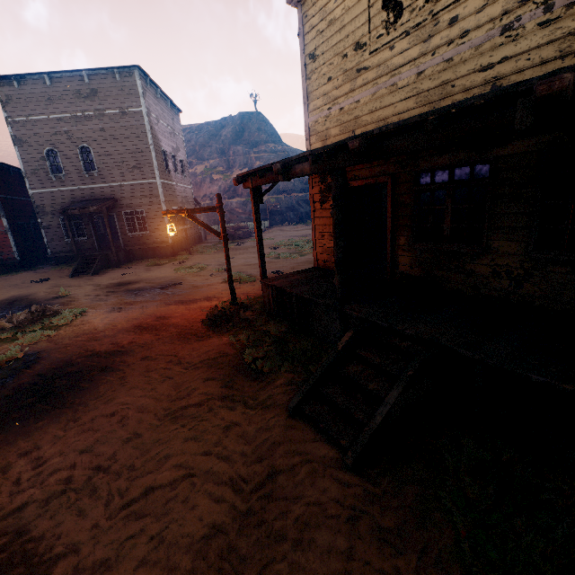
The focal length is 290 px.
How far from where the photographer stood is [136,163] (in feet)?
58.7

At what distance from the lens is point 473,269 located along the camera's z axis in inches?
202

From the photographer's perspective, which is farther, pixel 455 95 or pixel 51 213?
pixel 51 213

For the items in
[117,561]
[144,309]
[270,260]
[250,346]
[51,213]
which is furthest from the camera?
[51,213]

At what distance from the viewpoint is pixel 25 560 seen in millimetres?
2688

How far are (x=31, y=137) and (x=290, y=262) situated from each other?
17.4 meters

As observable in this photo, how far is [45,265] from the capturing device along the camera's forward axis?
1986 centimetres

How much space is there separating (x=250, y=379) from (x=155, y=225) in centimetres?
1698

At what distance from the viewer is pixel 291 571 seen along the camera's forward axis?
7.95 ft

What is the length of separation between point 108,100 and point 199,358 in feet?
61.3

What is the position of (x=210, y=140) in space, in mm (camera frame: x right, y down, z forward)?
(-15054, -28788, 56344)

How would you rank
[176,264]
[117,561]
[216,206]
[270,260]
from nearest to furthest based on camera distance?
[117,561] < [216,206] < [270,260] < [176,264]

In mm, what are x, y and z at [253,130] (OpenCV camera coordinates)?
(-6595, -30691, 56281)

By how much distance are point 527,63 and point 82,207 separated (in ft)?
63.8

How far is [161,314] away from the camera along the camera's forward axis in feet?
29.3

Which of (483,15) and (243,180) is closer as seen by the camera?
(483,15)

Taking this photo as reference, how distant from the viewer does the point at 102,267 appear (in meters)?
17.0

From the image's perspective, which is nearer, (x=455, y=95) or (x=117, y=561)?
(x=117, y=561)

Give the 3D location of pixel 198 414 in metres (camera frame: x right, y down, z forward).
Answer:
(-1.37, 1.95, 4.41)

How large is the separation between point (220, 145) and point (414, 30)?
5652 cm

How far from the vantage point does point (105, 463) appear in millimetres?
3666

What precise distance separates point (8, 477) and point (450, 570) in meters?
4.98

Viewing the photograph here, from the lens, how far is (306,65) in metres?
7.36
